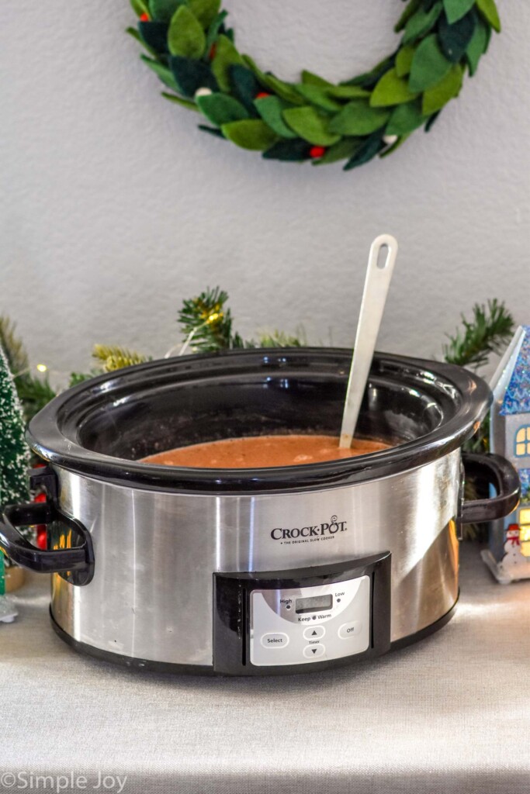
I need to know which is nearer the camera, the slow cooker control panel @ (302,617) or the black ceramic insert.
slow cooker control panel
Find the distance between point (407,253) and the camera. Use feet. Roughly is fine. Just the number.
4
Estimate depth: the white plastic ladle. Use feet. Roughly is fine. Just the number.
4
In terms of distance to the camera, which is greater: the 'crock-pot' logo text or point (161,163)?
point (161,163)
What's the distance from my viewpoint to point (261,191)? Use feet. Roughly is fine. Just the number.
4
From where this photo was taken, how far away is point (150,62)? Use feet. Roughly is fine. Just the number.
4
